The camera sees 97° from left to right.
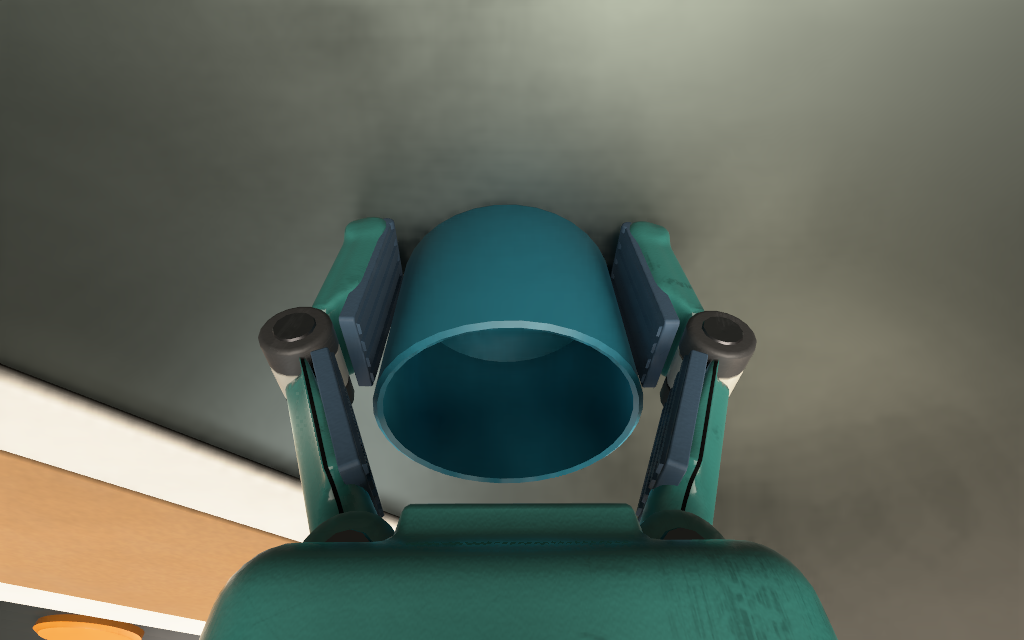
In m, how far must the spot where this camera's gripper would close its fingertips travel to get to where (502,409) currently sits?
0.05

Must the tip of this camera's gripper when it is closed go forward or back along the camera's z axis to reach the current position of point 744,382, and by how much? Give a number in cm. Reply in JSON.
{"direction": "forward", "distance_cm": 5.3}

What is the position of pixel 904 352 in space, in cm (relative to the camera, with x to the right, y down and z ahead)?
(15.2, 1.3, 17.8)

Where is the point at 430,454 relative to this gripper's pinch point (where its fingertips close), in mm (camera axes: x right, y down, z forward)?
(-23, 53, -2)

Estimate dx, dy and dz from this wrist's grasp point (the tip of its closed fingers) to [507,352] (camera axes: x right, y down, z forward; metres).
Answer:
(-0.001, 0.026, 0.035)

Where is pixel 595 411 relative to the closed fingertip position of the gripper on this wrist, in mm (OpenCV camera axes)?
(26, 42, 4)

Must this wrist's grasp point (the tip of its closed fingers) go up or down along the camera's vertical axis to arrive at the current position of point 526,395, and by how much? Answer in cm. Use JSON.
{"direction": "down", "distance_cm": 4.0}

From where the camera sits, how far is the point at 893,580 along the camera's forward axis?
14.14 inches

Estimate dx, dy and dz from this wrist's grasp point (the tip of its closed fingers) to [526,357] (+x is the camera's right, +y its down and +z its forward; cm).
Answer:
(0.7, 2.8, 3.7)

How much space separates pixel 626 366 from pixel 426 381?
0.230 ft

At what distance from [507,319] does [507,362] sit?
8.0cm

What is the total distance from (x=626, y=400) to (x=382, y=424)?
6.4 cm

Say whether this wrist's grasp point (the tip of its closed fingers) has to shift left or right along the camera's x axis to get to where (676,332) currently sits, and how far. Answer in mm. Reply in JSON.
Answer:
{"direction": "right", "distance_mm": 42}

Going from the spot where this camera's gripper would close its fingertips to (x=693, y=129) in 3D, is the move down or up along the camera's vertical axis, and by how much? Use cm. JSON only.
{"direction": "up", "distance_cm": 3.5}

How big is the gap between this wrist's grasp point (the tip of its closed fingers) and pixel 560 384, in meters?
0.05

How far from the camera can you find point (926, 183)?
130mm

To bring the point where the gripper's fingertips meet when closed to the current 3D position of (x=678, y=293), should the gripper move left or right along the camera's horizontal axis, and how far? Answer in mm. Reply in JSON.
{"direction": "right", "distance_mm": 41}

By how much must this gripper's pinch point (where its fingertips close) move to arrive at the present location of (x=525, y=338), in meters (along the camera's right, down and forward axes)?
(0.006, 0.021, 0.030)

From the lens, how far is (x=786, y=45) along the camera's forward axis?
0.11 m

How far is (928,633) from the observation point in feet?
1.55
